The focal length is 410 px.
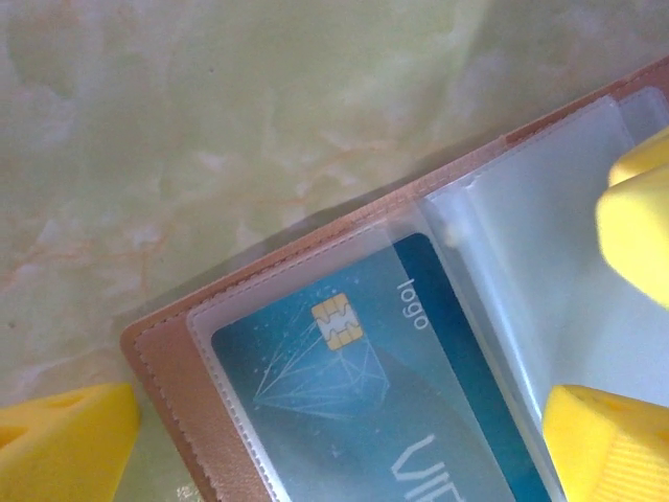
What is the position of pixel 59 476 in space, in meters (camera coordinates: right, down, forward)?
(-0.047, 0.039, 0.070)

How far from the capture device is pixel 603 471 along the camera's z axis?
7.2 cm

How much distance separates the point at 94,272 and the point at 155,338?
0.068 feet

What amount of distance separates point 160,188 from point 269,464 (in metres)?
0.07

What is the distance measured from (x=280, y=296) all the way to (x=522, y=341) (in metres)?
0.06

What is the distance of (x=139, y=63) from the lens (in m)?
0.10

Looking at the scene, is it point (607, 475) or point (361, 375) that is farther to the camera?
point (361, 375)

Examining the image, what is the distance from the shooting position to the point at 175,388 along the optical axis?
0.10 metres

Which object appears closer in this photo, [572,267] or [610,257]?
[610,257]

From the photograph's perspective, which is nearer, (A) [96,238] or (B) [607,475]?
(B) [607,475]

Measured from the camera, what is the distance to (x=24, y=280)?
9.3cm

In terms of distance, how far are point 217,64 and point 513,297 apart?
0.09 meters

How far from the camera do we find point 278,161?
99 mm

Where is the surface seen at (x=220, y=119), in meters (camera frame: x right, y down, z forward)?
(-0.027, -0.031, 0.098)

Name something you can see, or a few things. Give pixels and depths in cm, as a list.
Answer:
- glossy blue chip card (345, 388): 9.3 cm

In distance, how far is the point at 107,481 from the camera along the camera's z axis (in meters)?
0.08

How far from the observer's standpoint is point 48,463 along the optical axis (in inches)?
2.65

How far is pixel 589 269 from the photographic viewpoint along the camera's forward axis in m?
0.10
